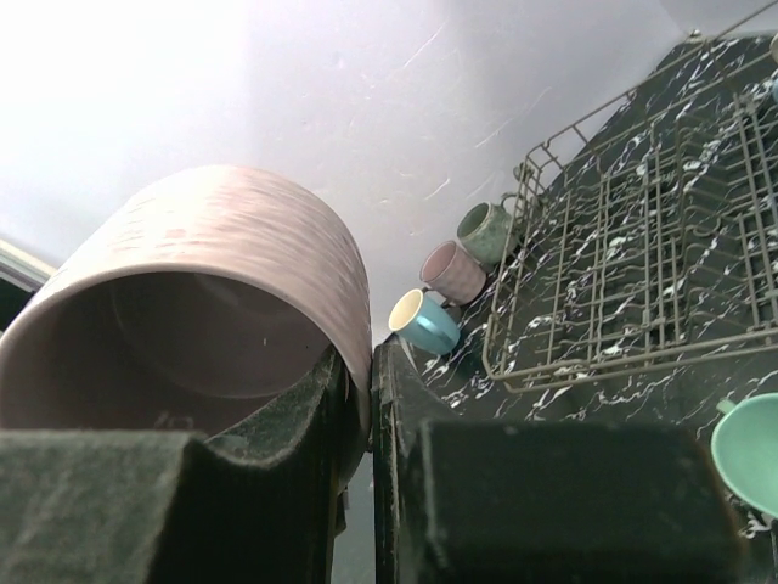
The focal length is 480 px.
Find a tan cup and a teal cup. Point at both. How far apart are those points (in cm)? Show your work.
Tan cup: pixel (452, 273), depth ≈ 81.8 cm
Teal cup: pixel (419, 319), depth ≈ 75.7 cm
Offset in the image plane ≈ 9.7 cm
Depth offset = 81.8 - 75.7 = 6.1 cm
Distance = √(offset in the image plane² + depth offset²) = √(9.7² + 6.1²) = 11.5 cm
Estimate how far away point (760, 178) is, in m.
0.525
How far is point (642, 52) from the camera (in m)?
0.829
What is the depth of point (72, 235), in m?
0.823
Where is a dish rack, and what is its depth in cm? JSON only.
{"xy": [644, 268], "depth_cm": 57.2}
